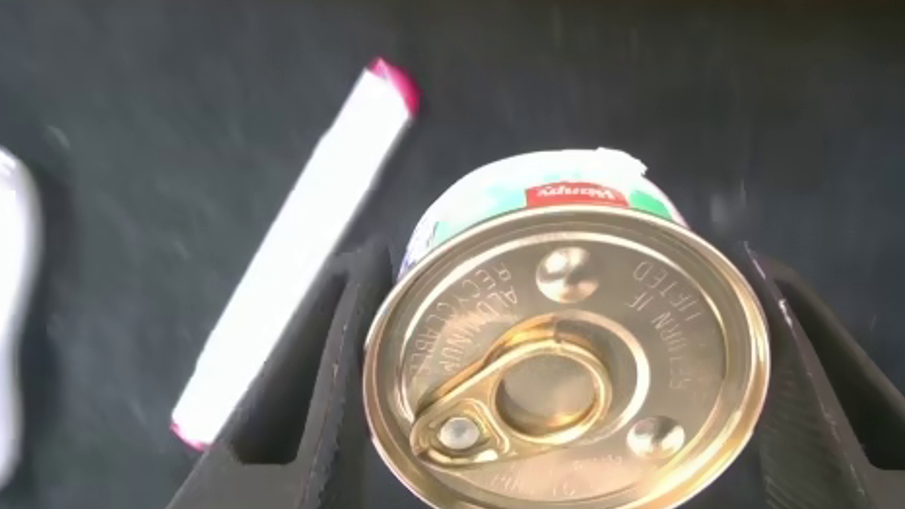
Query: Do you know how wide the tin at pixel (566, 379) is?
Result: 69 mm.
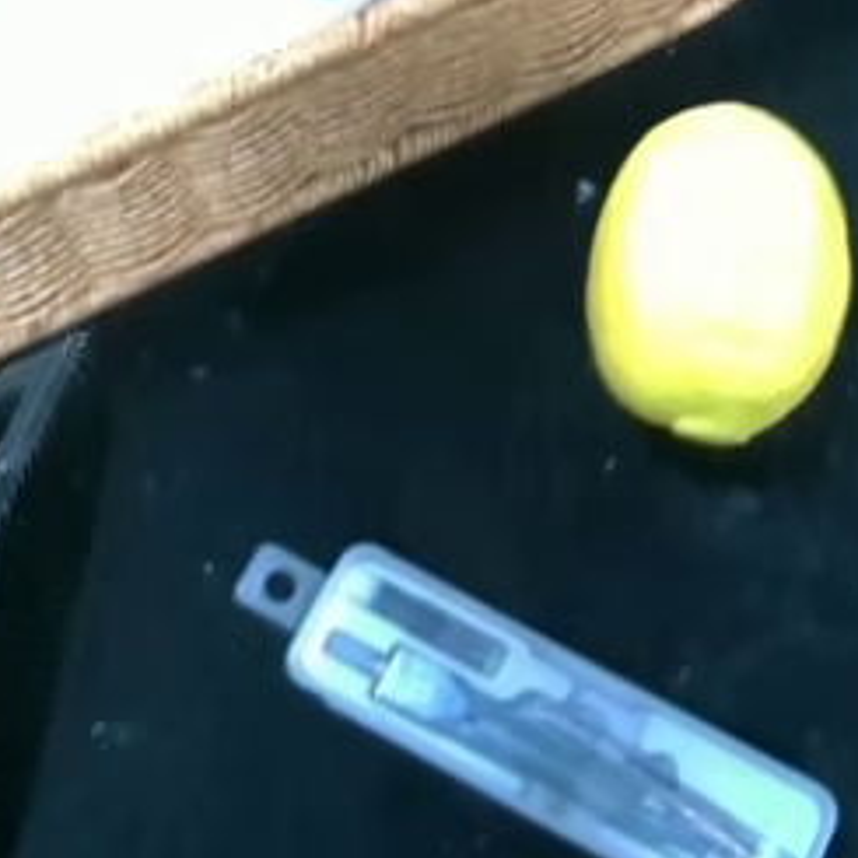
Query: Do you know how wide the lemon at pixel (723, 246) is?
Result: 58 mm.
